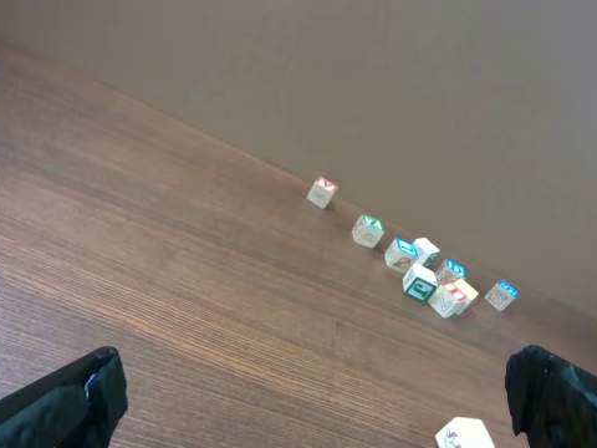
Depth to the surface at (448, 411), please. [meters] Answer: 0.352m
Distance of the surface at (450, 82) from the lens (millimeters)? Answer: 536mm
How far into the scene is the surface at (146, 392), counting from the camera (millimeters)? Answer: 254mm
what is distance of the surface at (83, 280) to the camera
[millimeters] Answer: 302mm
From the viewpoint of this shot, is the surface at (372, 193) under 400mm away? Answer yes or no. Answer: No
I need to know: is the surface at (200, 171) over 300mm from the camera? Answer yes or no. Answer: Yes
